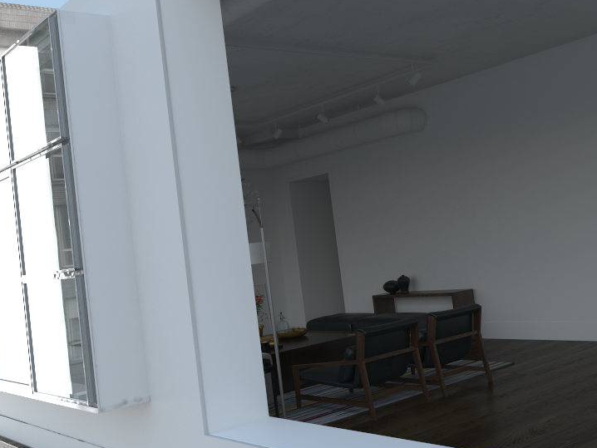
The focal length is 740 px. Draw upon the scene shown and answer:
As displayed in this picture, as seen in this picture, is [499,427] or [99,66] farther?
[499,427]

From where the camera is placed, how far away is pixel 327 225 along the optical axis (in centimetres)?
1230

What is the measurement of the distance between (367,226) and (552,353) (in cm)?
357

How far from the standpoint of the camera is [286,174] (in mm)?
11878

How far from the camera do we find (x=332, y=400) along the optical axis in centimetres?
601

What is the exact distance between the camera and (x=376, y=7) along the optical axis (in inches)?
236

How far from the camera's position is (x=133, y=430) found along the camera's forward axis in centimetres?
459

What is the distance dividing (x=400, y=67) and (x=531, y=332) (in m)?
3.40

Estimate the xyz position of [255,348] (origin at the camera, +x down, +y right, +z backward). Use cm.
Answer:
(59, -20, -350)

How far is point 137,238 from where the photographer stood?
438cm

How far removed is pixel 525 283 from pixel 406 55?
3.05 meters

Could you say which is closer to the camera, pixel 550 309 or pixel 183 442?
pixel 183 442

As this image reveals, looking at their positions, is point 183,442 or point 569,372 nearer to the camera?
point 183,442

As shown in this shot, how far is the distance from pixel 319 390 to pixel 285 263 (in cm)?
512

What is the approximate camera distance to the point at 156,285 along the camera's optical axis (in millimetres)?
4247

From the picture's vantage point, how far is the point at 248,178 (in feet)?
38.9

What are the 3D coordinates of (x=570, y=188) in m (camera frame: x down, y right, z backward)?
(-0.39, 2.97, -8.21)

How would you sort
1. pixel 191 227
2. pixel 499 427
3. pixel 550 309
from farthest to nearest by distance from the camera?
1. pixel 550 309
2. pixel 499 427
3. pixel 191 227

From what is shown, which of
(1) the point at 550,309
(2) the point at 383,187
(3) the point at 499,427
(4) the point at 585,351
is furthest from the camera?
(2) the point at 383,187

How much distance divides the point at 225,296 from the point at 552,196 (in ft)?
19.4

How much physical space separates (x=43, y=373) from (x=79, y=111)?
1785cm

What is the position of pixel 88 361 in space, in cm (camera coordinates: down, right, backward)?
(79, -121, -420)

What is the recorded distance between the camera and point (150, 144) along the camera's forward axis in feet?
13.8
